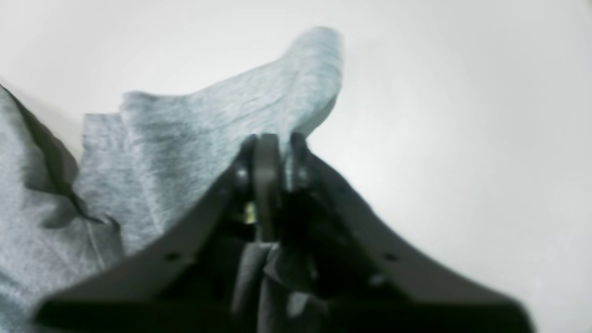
Measured from the camera, the point at [550, 90] is 0.111 m away.
The point at [537, 143] and the white table at [463, 139] are 0.031 m apart.
The point at [537, 143] has a depth from the camera of 0.111 m.
The scene depth at the white table at [463, 139] is 0.116 m.
